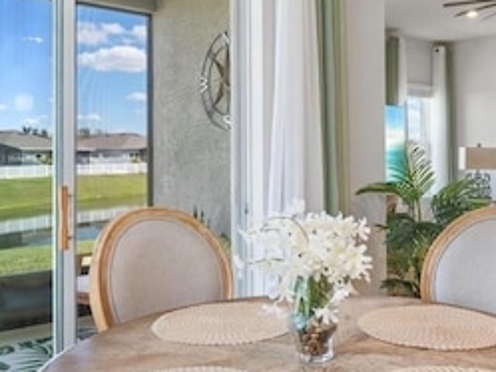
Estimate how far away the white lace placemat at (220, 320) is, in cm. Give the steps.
Opposite edges: (151, 323), (289, 322)
True span ≈ 33.6 cm
Apparent span = √((289 - 151)² + (323 - 322)²) = 138 px
Focal length ≈ 590 px
Distance = focal length · true span / apparent span = 590 · 33.6 / 138 = 143.7 cm
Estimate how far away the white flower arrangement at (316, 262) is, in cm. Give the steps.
Opposite edges: (250, 262), (373, 262)
True span ≈ 23.7 cm
Apparent span = 373 - 250 = 123 px
Distance = focal length · true span / apparent span = 590 · 23.7 / 123 = 113.7 cm
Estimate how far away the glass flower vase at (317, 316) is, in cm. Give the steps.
Opposite edges: (309, 278), (317, 362)
True span ≈ 16.8 cm
Apparent span = √((317 - 309)² + (362 - 278)²) = 84 px
Distance = focal length · true span / apparent span = 590 · 16.8 / 84 = 118.0 cm
